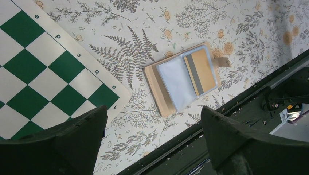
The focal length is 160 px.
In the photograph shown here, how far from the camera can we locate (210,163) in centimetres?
35.6

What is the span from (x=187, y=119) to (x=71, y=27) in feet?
0.879

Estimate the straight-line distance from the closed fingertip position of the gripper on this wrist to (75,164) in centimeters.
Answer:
7.8

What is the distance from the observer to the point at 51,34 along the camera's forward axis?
230 millimetres

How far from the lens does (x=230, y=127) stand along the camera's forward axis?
0.091 meters

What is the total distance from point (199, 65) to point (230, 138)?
0.246 meters

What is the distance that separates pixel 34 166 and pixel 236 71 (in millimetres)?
399

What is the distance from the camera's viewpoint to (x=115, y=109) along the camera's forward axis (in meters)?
0.272

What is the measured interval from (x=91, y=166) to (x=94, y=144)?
1.5 cm

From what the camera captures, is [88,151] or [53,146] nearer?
[53,146]

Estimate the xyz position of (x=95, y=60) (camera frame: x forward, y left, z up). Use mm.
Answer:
(255, 98, 47)

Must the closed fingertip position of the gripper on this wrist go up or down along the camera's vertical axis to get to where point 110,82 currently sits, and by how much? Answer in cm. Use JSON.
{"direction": "up", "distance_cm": 2.9}

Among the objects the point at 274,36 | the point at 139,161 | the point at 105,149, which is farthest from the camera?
the point at 274,36

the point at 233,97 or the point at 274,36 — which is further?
the point at 274,36

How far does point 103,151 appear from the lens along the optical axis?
271 mm

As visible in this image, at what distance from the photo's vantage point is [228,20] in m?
0.352

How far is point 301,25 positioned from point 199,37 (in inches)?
14.18

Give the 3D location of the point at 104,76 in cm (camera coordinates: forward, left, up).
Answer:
(26.2, 8.4, 2.1)

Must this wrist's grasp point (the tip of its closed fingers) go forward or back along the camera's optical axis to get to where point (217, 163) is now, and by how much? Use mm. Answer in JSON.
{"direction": "back", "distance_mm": 42}

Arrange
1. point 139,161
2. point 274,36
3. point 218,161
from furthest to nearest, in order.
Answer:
point 274,36
point 139,161
point 218,161

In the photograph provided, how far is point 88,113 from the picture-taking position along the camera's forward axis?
117 mm

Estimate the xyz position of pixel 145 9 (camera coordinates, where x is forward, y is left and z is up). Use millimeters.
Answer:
(280, 18, 143)

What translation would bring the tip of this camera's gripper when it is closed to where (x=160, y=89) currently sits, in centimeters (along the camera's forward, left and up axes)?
(14.2, -1.1, 1.9)

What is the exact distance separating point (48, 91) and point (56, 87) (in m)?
0.013

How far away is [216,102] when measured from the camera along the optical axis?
35.6cm

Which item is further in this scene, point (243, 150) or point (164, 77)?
point (164, 77)

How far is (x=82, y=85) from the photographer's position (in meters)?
0.250
